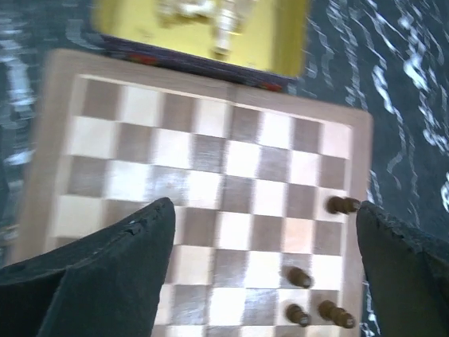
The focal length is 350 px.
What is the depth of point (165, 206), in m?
0.138
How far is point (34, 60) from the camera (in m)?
0.281
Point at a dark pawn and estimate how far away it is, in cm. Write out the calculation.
Location: (296, 315)
Edge pixels: (288, 306), (306, 325)
Size in the image = sqrt((306 - 288)^2 + (325 - 306)^2) = 26 px
Physical size ≈ 2.3 cm
Depth = focal length * physical size / size in the image = 350 * 2.3 / 26 = 31.0 cm
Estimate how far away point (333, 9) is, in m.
0.377
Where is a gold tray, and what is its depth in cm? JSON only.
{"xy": [267, 44], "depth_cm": 34.1}
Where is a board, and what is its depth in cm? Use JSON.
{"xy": [150, 133], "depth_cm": 27.8}
